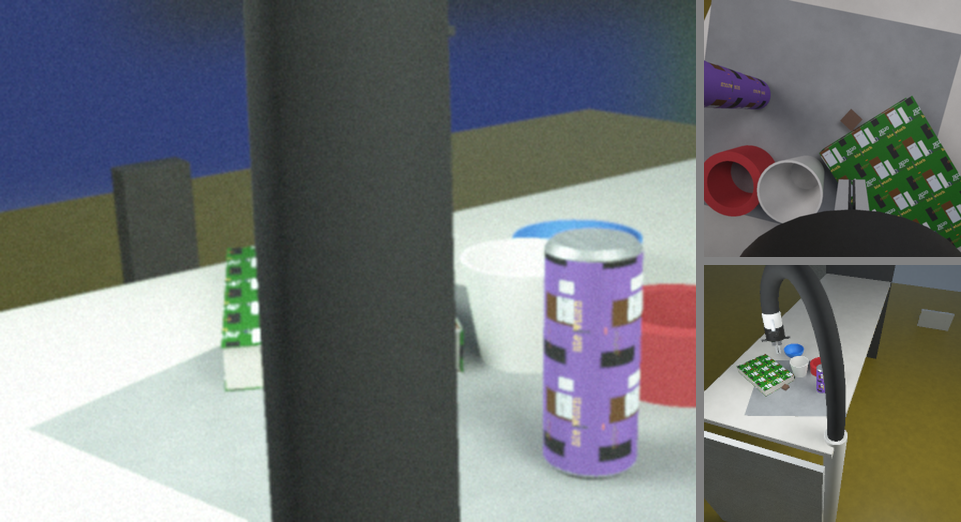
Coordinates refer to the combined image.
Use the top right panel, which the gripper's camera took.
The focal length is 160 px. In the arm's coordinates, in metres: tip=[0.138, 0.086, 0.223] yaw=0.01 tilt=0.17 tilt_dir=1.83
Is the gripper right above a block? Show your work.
Block: pixel (851, 120)
Going straight down, the gripper lands at: (855, 146)
Gap right in the picture: about -0.008 m
Gap up in the picture: about 0.039 m
Picture right, in the arm's axes = (cos(yaw), sin(yaw)) = (cos(0.01), sin(0.01)) = (1.000, 0.010)
Picture up, in the arm's axes = (-sin(yaw), cos(yaw)) = (-0.010, 1.000)
Move = gap right * picture right + gap up * picture up = -0.008 * (1.000, 0.010) + 0.039 * (-0.010, 1.000) = (-0.008, 0.039) m
New position = tip + move = (0.138, 0.086) + (-0.008, 0.039) = (0.130, 0.125) m
Length of the move = sqrt((-0.008)^2 + 0.039^2) = 0.040 m
Lined up (within 0.02 m)? 0.040 >= 0.02, so no
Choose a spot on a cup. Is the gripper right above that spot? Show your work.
Cup: pixel (791, 188)
Going straight down, the gripper lands at: (855, 146)
Gap right in the picture: about -0.111 m
Gap up in the picture: about -0.079 m
Picture right, in the arm's axes = (cos(yaw), sin(yaw)) = (cos(0.01), sin(0.01)) = (1.000, 0.010)
Picture up, in the arm's axes = (-sin(yaw), cos(yaw)) = (-0.010, 1.000)
Move = gap right * picture right + gap up * picture up = -0.111 * (1.000, 0.010) + (-0.079) * (-0.010, 1.000) = (-0.110, -0.080) m
New position = tip + move = (0.138, 0.086) + (-0.110, -0.080) = (0.028, 0.006) m
Length of the move = sqrt((-0.110)^2 + (-0.080)^2) = 0.136 m
Lined up (within 0.02 m)? 0.136 >= 0.02, so no
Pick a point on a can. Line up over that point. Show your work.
Can: pixel (718, 86)
Going straight down, the gripper lands at: (855, 146)
Gap right in the picture: about -0.147 m
Gap up in the picture: about 0.079 m
Picture right, in the arm's axes = (cos(yaw), sin(yaw)) = (cos(0.01), sin(0.01)) = (1.000, 0.010)
Picture up, in the arm's axes = (-sin(yaw), cos(yaw)) = (-0.010, 1.000)
Move = gap right * picture right + gap up * picture up = -0.147 * (1.000, 0.010) + 0.079 * (-0.010, 1.000) = (-0.148, 0.078) m
New position = tip + move = (0.138, 0.086) + (-0.148, 0.078) = (-0.010, 0.164) m
Length of the move = sqrt((-0.148)^2 + 0.078^2) = 0.167 m
Lined up already (within 0.02 m)? 0.167 >= 0.02, so no
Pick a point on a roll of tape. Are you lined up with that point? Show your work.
Roll of tape: pixel (723, 183)
Going straight down, the gripper lands at: (855, 146)
Gap right in the picture: about -0.232 m
Gap up in the picture: about -0.072 m
Picture right, in the arm's axes = (cos(yaw), sin(yaw)) = (cos(0.01), sin(0.01)) = (1.000, 0.010)
Picture up, in the arm's axes = (-sin(yaw), cos(yaw)) = (-0.010, 1.000)
Move = gap right * picture right + gap up * picture up = -0.232 * (1.000, 0.010) + (-0.072) * (-0.010, 1.000) = (-0.231, -0.074) m
New position = tip + move = (0.138, 0.086) + (-0.231, -0.074) = (-0.093, 0.012) m
Length of the move = sqrt((-0.231)^2 + (-0.074)^2) = 0.243 m
Lined up (within 0.02 m)? 0.243 >= 0.02, so no
